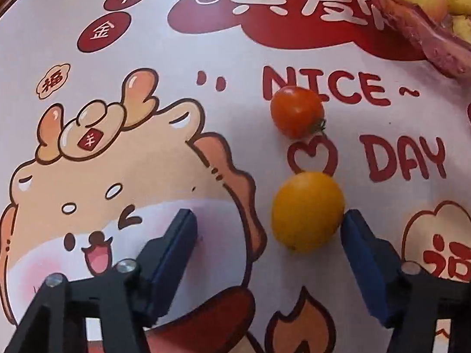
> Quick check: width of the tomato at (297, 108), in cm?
about 2.8cm
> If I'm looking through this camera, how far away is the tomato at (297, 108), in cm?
about 13.8cm
